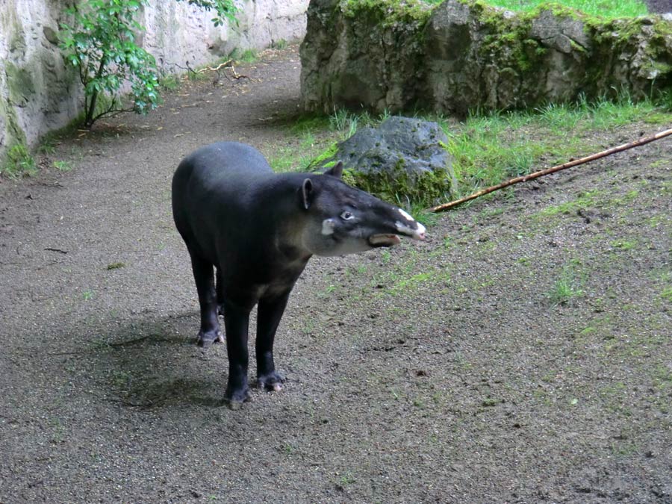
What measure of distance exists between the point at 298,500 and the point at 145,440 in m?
1.00

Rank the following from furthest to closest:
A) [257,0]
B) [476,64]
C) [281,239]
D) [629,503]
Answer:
1. [257,0]
2. [476,64]
3. [281,239]
4. [629,503]

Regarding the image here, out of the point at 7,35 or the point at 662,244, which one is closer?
the point at 662,244

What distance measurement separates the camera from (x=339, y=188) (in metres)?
3.98

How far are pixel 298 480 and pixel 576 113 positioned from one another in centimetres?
557

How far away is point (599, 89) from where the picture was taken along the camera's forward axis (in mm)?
8289

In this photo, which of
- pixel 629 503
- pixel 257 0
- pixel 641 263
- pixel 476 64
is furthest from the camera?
pixel 257 0

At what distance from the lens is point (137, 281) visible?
6.35 metres

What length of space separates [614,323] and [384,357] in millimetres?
1360

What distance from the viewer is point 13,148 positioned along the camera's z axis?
916 cm

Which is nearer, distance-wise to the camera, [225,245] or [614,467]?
[614,467]

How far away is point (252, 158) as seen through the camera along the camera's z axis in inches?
196

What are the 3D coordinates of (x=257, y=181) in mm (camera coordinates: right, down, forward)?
(-433, -390, 4379)

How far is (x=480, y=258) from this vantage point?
5879 mm

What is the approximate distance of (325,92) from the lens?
10086mm

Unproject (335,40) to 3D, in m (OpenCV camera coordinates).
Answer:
(0.00, -2.64, 9.95)

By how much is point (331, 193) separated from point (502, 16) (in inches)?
223

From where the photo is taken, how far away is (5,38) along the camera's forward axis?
8.96m

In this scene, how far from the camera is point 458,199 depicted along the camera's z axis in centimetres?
683

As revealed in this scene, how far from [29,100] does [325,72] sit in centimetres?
361

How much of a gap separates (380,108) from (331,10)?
144 cm

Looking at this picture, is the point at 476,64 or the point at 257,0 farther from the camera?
the point at 257,0

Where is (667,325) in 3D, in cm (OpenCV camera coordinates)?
(183, 41, 441)
